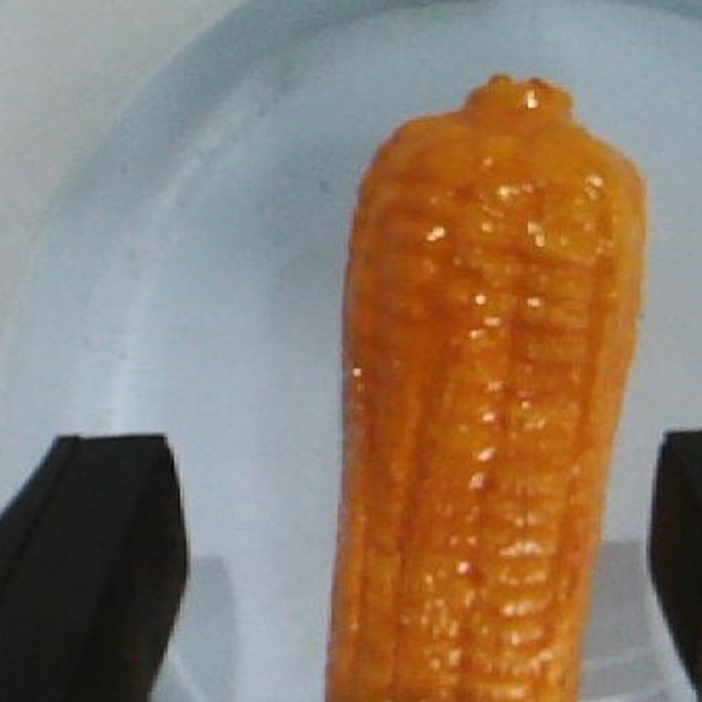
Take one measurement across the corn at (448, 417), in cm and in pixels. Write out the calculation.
Real size ≈ 3.6 cm
Edges: (345, 412), (618, 426)
Apparent size = sqrt((618 - 345)^2 + (426 - 412)^2) = 273 px
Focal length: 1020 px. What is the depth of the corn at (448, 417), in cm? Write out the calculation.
Depth = focal length * real size / apparent size = 1020 * 3.6 / 273 = 13.5 cm
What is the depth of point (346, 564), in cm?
13.9
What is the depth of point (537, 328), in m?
0.126
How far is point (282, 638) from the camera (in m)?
0.180
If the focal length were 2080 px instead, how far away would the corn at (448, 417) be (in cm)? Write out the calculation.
Depth = focal length * real size / apparent size = 2080 * 3.6 / 273 = 27.4 cm
